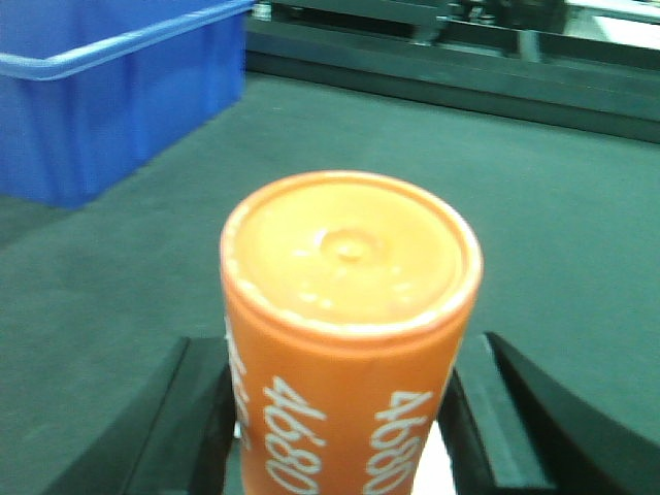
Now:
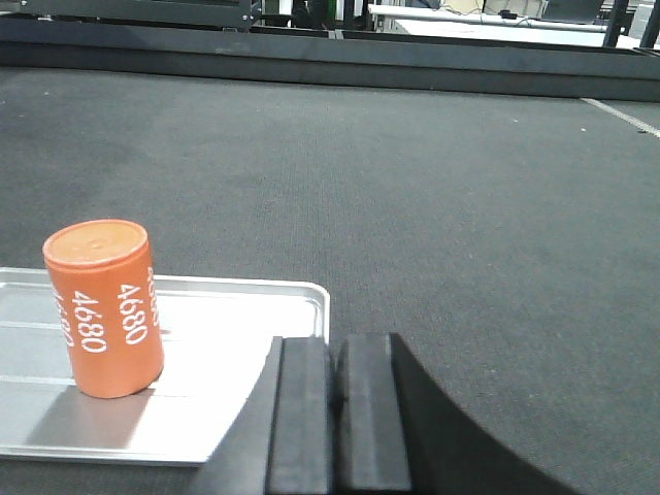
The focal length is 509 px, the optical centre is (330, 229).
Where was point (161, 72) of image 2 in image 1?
[366, 90]
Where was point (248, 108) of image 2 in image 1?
[442, 144]
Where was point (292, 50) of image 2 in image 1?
[491, 84]
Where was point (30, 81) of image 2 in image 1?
[264, 93]
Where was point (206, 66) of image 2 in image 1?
[407, 90]
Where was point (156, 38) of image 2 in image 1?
[368, 61]
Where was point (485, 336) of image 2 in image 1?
hidden
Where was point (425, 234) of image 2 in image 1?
[602, 324]
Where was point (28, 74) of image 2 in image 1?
[261, 83]
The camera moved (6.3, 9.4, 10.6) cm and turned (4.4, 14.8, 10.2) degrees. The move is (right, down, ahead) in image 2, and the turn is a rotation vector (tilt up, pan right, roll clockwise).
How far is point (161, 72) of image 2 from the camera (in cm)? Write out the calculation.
Same point in image 1: (366, 90)
Lens distortion: small
With the camera's turn undone = (366, 90) rotated by (-4.4, -14.8, -10.2) degrees = (212, 136)
Shift in y = 136 - 72 = 64 px
Pixels from centre = 136 - 229 = -93 px
Depth = (focal length · move down - pixels from centre · move ahead) / shift = (509 · 9.4 - (-93) · 10.6) / 64 = (4784.6 - (-985.8)) / 64 = 5770.4 / 64 = 90.2 cm
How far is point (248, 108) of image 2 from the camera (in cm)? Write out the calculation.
Same point in image 1: (442, 144)
Lens distortion: small
With the camera's turn undone = (442, 144) rotated by (-4.4, -14.8, -10.2) degrees = (296, 179)
Shift in y = 179 - 108 = 71 px
Pixels from centre = 179 - 229 = -50 px
Depth = (focal length · move down - pixels from centre · move ahead) / shift = (509 · 9.4 - (-50) · 10.6) / 71 = (4784.6 - (-530)) / 71 = 5314.6 / 71 = 74.9 cm
